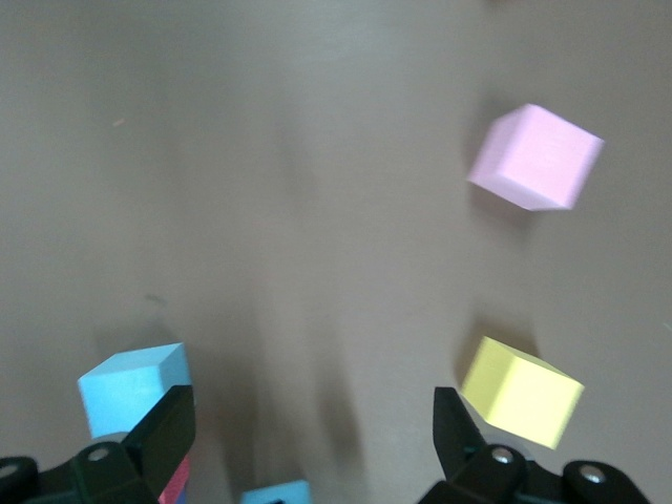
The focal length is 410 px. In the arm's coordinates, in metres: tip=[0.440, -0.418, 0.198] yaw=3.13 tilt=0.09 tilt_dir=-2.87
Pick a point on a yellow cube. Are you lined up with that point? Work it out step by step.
Yellow cube: at (526, 398)
Spot straight below the gripper: (309, 310)
Error right in the image ≈ 0.173 m
Error up in the image ≈ -0.065 m
Image right, in the arm's axes = (cos(yaw), sin(yaw)) = (cos(3.13), sin(3.13)) = (-1.000, 0.012)
Image up, in the arm's axes = (-sin(yaw), cos(yaw)) = (-0.012, -1.000)
Move = error right × image right + error up × image up = 0.173 × (-1.000, 0.012) + (-0.065) × (-0.012, -1.000) = (-0.172, 0.067) m
Goal = tip + move = (0.440, -0.418) + (-0.172, 0.067) = (0.268, -0.351) m
Distance to move = √((-0.172)² + 0.067²) = 0.185 m
Lined up (within 0.02 m)? 0.185 ≥ 0.02, so no
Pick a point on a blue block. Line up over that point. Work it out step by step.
Blue block: at (120, 391)
Spot straight below the gripper: (309, 310)
Error right in the image ≈ -0.142 m
Error up in the image ≈ -0.044 m
Image right, in the arm's axes = (cos(yaw), sin(yaw)) = (cos(3.13), sin(3.13)) = (-1.000, 0.012)
Image up, in the arm's axes = (-sin(yaw), cos(yaw)) = (-0.012, -1.000)
Move = error right × image right + error up × image up = -0.142 × (-1.000, 0.012) + (-0.044) × (-0.012, -1.000) = (0.143, 0.042) m
Goal = tip + move = (0.440, -0.418) + (0.143, 0.042) = (0.583, -0.376) m
Distance to move = √(0.143² + 0.042²) = 0.149 m
Lined up already (within 0.02 m)? 0.149 ≥ 0.02, so no
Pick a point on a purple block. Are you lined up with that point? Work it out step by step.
Purple block: at (536, 160)
Spot straight below the gripper: (309, 310)
Error right in the image ≈ 0.178 m
Error up in the image ≈ 0.125 m
Image right, in the arm's axes = (cos(yaw), sin(yaw)) = (cos(3.13), sin(3.13)) = (-1.000, 0.012)
Image up, in the arm's axes = (-sin(yaw), cos(yaw)) = (-0.012, -1.000)
Move = error right × image right + error up × image up = 0.178 × (-1.000, 0.012) + 0.125 × (-0.012, -1.000) = (-0.179, -0.123) m
Goal = tip + move = (0.440, -0.418) + (-0.179, -0.123) = (0.261, -0.541) m
Distance to move = √((-0.179)² + (-0.123)²) = 0.217 m
Lined up (within 0.02 m)? 0.217 ≥ 0.02, so no
